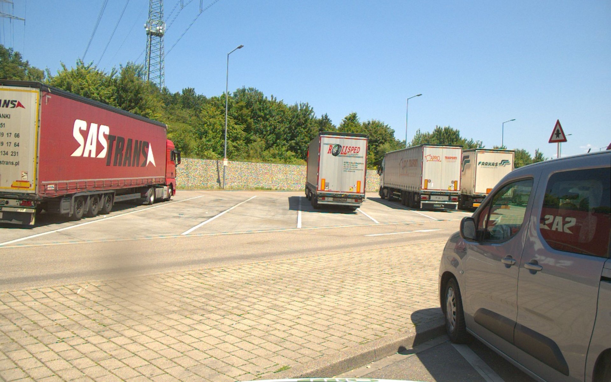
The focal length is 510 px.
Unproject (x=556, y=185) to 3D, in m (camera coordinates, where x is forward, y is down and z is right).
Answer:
(3.59, -0.02, 1.72)

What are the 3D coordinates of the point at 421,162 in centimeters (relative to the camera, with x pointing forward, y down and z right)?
(3185, -148, 688)

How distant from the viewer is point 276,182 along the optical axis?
53.4 meters

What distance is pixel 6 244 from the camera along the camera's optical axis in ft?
40.5

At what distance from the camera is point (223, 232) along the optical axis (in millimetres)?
16447

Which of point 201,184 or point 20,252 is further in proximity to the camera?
point 201,184

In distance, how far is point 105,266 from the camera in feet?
30.2

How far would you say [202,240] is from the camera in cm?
1384

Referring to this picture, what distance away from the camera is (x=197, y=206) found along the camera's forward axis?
86.2ft

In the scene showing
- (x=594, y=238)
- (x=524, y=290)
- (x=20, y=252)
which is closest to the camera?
(x=594, y=238)

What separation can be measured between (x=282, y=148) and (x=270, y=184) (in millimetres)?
6584

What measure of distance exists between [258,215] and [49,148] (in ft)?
32.9

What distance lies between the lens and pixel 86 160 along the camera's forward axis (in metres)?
17.8

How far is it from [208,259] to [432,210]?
24992mm

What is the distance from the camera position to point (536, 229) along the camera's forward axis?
3.68m

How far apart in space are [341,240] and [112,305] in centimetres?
921

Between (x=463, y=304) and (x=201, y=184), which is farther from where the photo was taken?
(x=201, y=184)

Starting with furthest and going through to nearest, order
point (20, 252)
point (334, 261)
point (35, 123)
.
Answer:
point (35, 123), point (20, 252), point (334, 261)

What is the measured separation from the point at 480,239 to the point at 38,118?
13717mm

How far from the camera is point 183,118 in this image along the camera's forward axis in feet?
170

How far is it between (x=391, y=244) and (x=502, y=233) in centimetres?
909

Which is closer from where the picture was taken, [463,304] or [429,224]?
[463,304]

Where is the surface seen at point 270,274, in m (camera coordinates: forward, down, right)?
(7.94, 1.28, -0.62)
